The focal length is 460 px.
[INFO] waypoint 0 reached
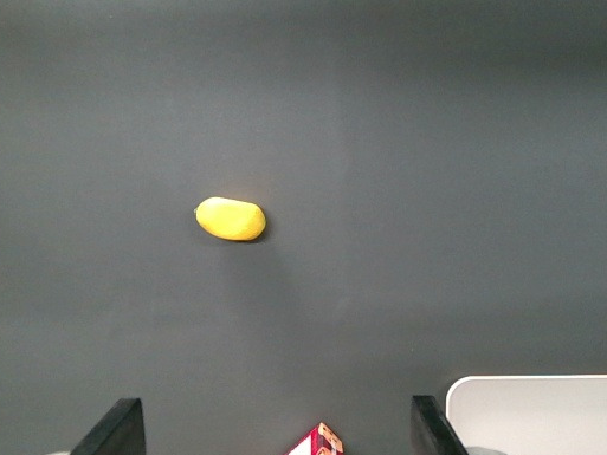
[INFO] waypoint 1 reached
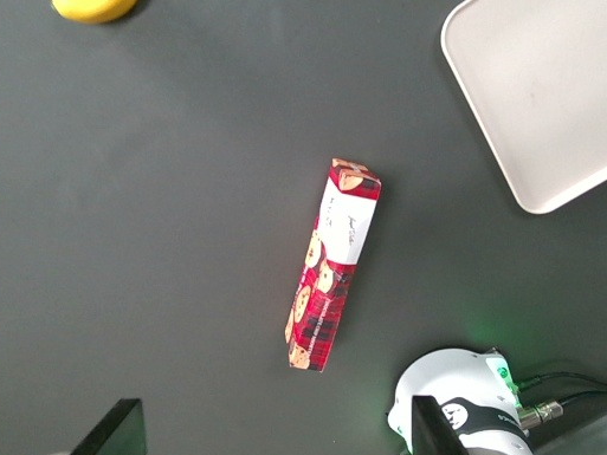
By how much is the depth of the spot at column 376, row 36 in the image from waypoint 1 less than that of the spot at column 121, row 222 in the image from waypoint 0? 9.3 cm
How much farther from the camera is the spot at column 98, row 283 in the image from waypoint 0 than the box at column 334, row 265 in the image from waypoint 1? 11.2 cm
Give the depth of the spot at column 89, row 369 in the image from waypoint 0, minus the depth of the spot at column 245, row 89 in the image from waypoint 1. 9.3 cm
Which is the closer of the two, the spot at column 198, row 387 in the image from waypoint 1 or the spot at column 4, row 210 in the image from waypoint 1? The spot at column 4, row 210 in the image from waypoint 1
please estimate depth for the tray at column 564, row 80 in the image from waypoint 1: 52.1 cm
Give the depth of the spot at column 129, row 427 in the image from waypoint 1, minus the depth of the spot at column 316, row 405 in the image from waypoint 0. -46.2 cm
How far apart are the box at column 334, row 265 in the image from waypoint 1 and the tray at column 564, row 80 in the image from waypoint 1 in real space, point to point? 33.5 cm
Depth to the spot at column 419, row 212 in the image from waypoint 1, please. 56.8 cm
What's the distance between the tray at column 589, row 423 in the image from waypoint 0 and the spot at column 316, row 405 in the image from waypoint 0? 35.6 cm
